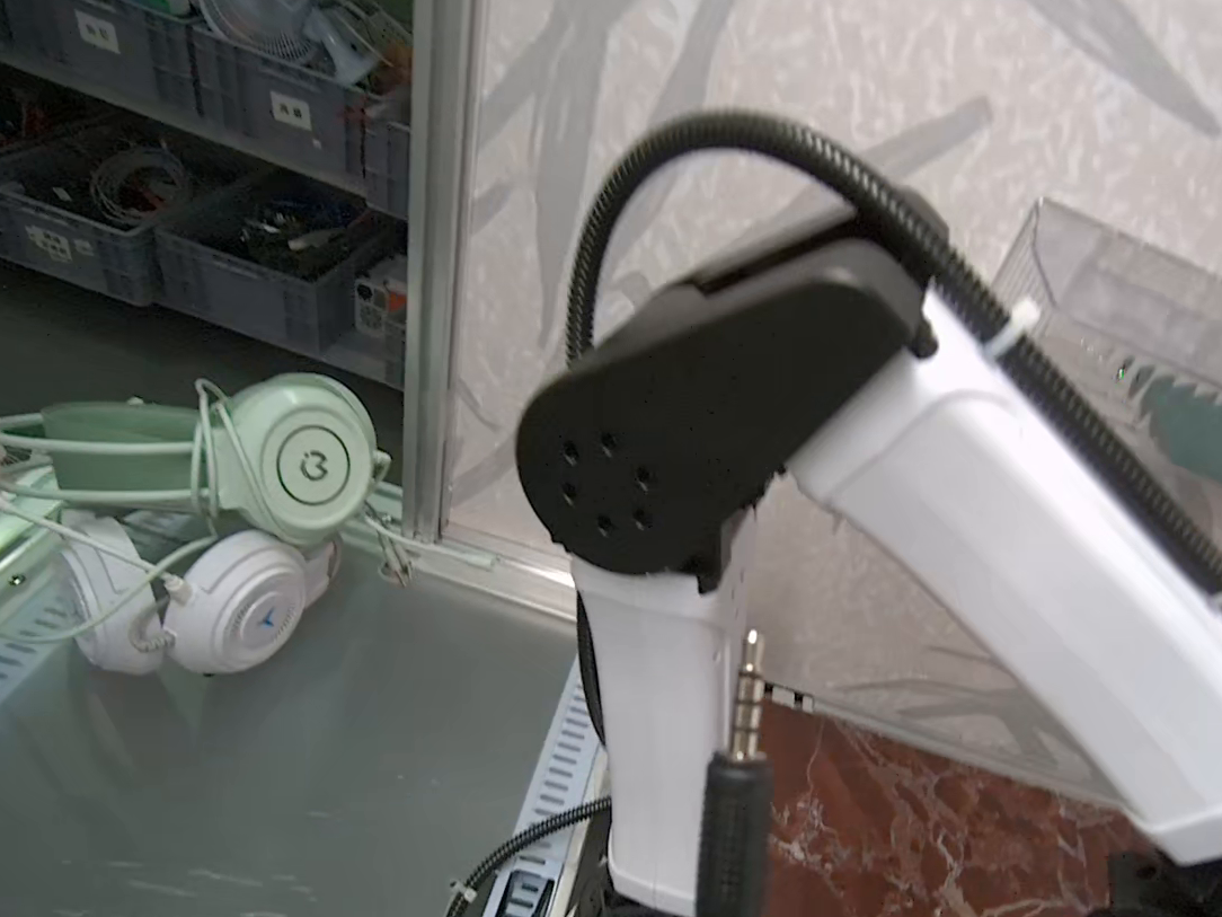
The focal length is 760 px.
Looking at this photo's reflection in a mirror, which side of the picture is the earcup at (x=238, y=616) on, right or left?
Options: left | right
=> right
In pixel coordinates with the origin at the top-left and y increasing downward, which has the larger y value: the headphones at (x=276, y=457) or the earcup?
Options: the headphones | the earcup
=> the earcup
